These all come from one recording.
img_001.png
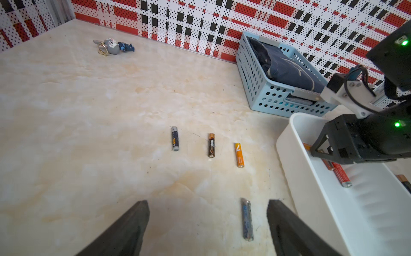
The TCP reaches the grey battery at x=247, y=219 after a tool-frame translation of 5.1 centimeters to the right, 9.9 centimeters down and 5.5 centimeters forward.
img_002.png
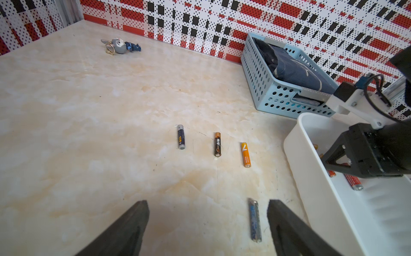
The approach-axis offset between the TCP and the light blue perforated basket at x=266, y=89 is 24.9 centimeters.
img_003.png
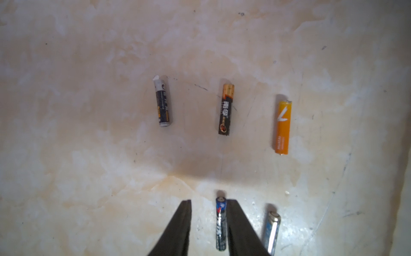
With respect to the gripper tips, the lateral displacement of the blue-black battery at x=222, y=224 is 1.3 centimeters to the right.
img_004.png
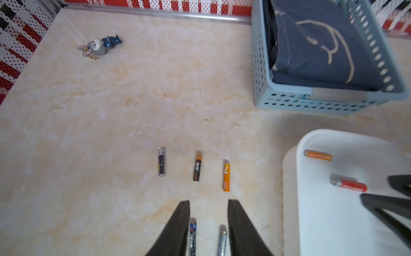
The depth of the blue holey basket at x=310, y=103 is 25.4 centimeters.
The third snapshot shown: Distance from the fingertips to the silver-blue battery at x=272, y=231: 7.2 centimeters.
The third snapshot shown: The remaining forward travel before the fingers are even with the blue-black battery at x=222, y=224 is 1.8 centimeters.
